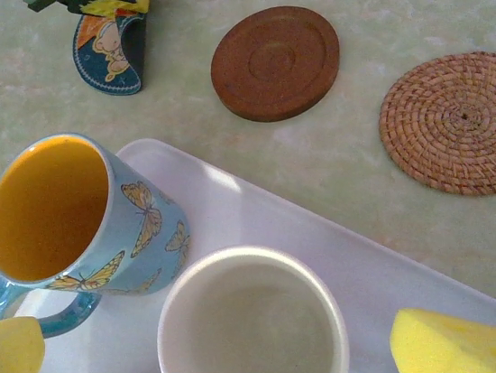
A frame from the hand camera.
Input: gripper has to go right for the cream cup? (Y/N)
Output: Y
Input: What horizontal-and-vertical displacement aligns the gripper with the woven rattan coaster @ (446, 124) (millimeters)?
Output: 163 to the right, 14 up
Input: How much farther forward along the gripper's axis is the cream cup than the fingertips (millimeters)? Digits only.
Output: 108
Input: How far forward along the tool axis does the woven rattan coaster sit relative to the gripper's fingertips (millimeters)? Digits only.
Output: 171
